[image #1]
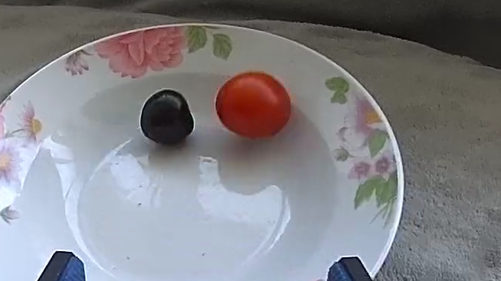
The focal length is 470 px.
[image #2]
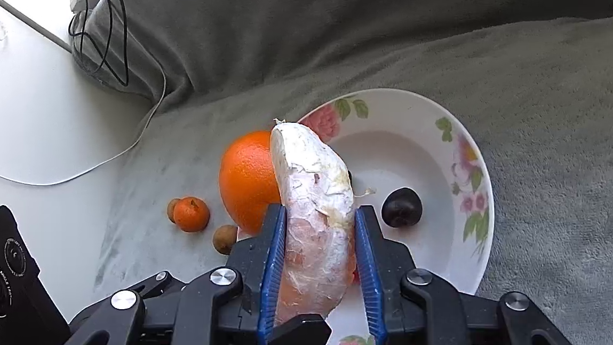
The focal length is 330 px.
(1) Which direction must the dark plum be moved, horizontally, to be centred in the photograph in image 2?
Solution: Left.
